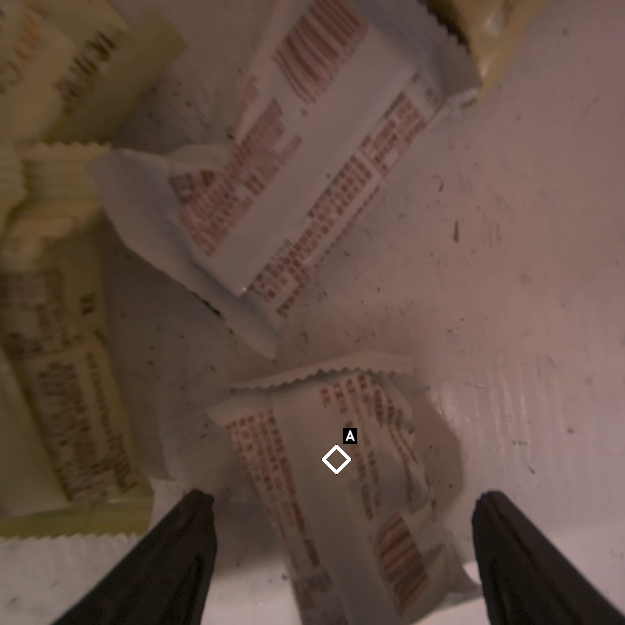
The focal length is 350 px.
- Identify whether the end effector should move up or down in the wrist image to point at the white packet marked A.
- Head up to aim at the white packet marked A.
